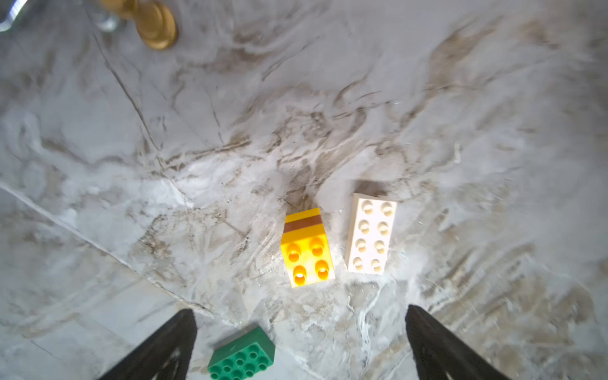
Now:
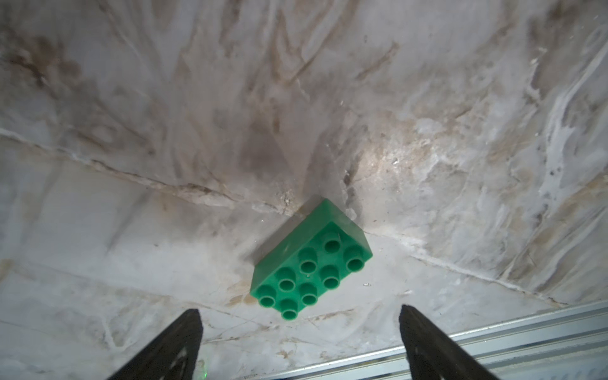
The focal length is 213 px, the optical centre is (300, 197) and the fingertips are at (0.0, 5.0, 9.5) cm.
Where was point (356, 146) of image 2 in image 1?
[277, 308]
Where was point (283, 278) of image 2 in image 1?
[226, 365]
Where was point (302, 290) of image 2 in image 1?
[234, 374]
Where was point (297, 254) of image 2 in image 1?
[236, 354]
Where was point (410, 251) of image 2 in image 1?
[299, 364]
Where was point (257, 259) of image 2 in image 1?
[217, 347]
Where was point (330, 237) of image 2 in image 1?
[253, 351]
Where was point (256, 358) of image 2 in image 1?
out of view
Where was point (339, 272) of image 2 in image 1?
[255, 368]
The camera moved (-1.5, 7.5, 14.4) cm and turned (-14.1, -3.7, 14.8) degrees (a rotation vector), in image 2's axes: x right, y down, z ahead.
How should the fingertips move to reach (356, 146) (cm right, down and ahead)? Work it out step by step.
Match in image 1: (277, 308)
Lens distortion: small, but non-square pixels can throw off triangulation
Estimated depth ≈ 10.2 cm
Right of the camera = (x − centre x) × depth / focal length = (356 − 300) × 10.2 / 213 = 2.7 cm
Down from the camera = (y − centre y) × depth / focal length = (146 − 197) × 10.2 / 213 = -2.4 cm
Offset = (right, down, depth) − fingertips = (2.7, -2.4, 10.2) − (0.0, 5.0, 9.5) = (2.7, -7.4, 0.7) cm
Between the fingers? no
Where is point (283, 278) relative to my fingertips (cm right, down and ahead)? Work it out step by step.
Match in image 1: (226, 365)
Lens distortion: small, but non-square pixels can throw off triangulation
Estimated depth ≈ 11.1 cm
Right of the camera ≈ -0.9 cm
Down from the camera ≈ 4.0 cm
Offset = (right, down, depth) − fingertips = (-0.9, 4.0, 11.1) − (0.0, 5.0, 9.5) = (-0.9, -1.0, 1.6) cm
Between the fingers? no
